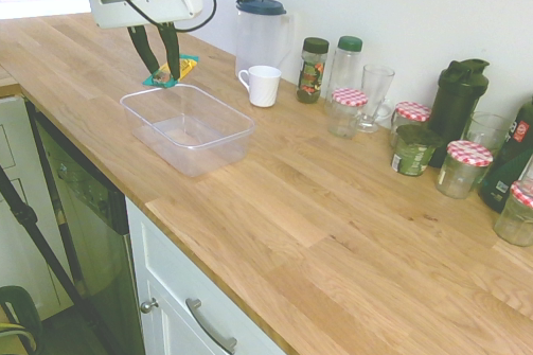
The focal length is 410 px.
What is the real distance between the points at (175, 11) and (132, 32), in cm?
10.3
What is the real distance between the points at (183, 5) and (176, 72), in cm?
12.3
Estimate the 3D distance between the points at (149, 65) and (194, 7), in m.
0.147
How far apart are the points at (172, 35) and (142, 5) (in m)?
0.062
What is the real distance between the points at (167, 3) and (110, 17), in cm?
11.9
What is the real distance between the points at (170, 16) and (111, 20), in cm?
11.6
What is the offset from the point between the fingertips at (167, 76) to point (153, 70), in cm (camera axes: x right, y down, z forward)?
-2.4, -0.8, -1.1
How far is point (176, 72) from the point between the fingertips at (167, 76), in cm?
2.8
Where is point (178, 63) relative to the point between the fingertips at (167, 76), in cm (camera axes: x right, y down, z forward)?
2.3, -1.8, -2.0
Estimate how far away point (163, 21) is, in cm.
67.0
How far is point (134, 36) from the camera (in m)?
0.706
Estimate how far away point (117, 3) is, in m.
0.671
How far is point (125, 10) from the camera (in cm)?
67.2
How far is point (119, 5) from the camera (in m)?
0.672
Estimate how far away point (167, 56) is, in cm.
70.8
